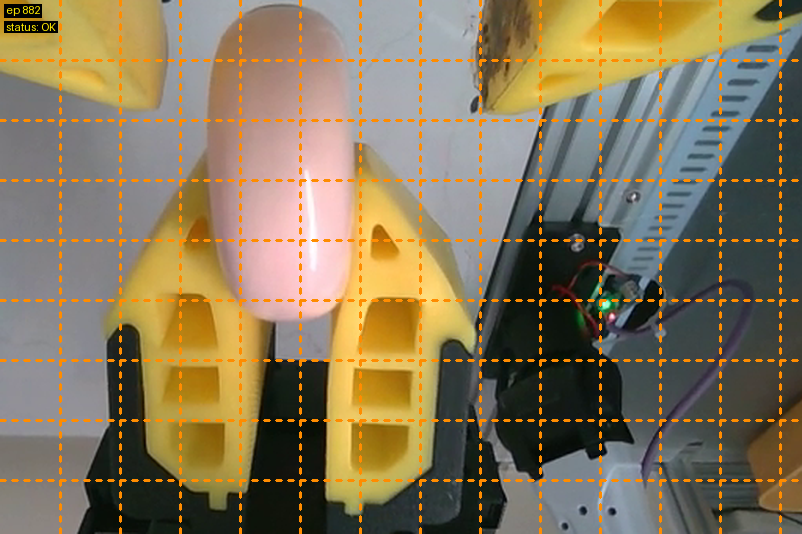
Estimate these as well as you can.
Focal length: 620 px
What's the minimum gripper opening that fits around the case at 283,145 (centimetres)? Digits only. 2.0
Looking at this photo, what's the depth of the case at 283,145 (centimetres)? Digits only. 7.9
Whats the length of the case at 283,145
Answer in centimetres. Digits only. 4.6
